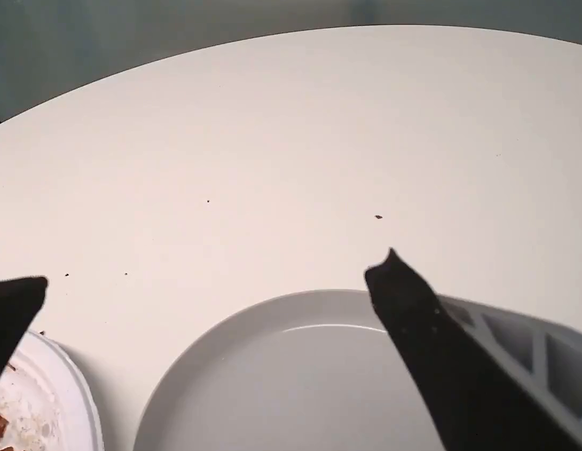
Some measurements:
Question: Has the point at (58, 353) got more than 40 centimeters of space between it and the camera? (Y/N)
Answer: N

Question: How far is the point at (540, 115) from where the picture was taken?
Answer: 46.0 centimeters

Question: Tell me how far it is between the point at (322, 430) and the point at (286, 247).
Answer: 14.0 centimeters

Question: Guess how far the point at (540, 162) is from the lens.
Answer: 41.1 centimeters

